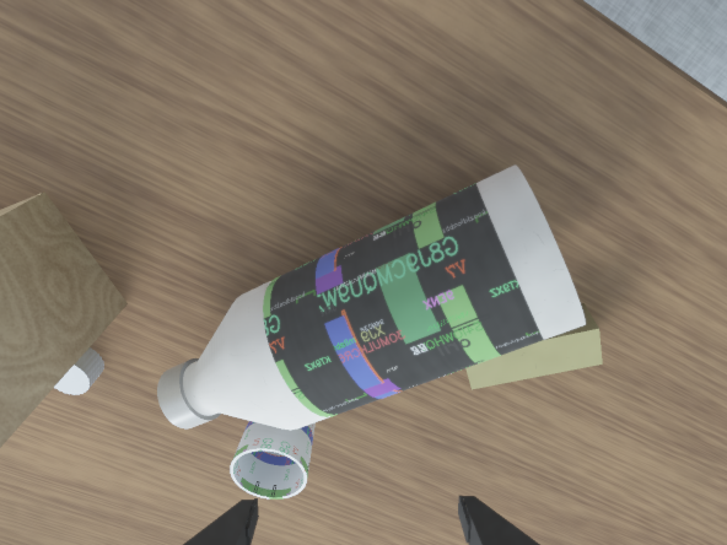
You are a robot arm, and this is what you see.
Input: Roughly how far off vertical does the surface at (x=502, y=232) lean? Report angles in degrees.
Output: 44
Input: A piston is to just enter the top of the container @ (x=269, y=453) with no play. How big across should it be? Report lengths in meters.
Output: 0.035
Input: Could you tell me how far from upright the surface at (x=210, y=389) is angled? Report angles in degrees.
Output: 52
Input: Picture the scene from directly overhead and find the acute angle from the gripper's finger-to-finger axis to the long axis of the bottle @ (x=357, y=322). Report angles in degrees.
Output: 29
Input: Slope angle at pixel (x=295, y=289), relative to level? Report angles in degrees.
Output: 73
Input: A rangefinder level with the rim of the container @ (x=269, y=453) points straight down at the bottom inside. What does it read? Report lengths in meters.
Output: 0.040
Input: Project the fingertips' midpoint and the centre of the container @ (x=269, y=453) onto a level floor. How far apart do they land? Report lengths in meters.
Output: 0.070
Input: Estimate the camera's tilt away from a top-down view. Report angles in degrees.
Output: 29
